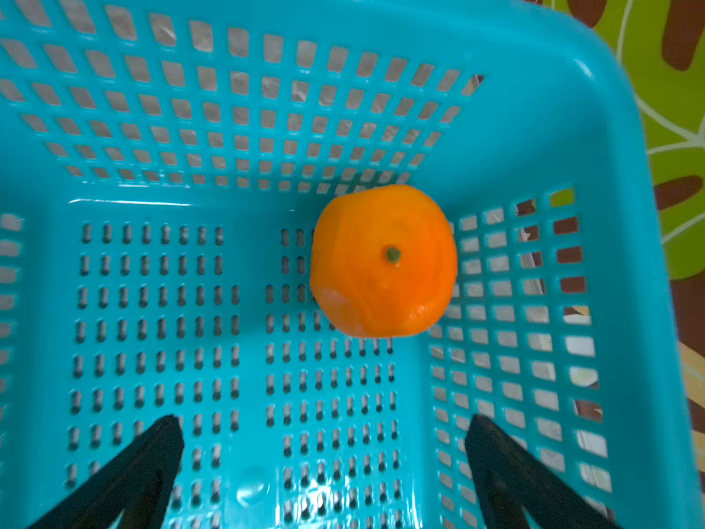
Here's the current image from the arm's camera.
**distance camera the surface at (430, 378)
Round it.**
18 centimeters.

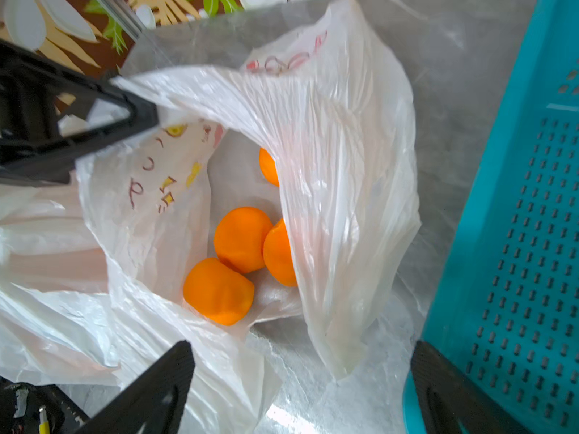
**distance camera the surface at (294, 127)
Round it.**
15 centimeters.

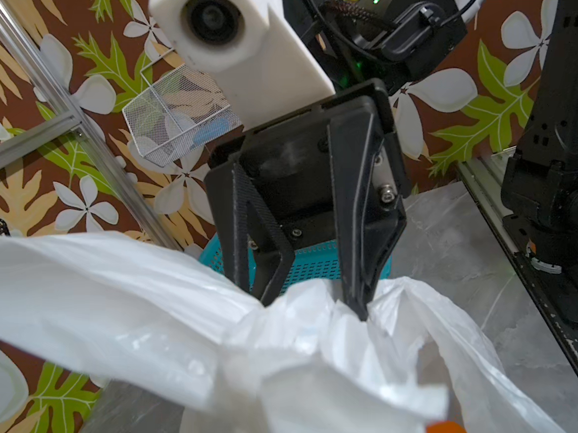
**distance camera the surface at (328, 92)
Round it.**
16 centimeters.

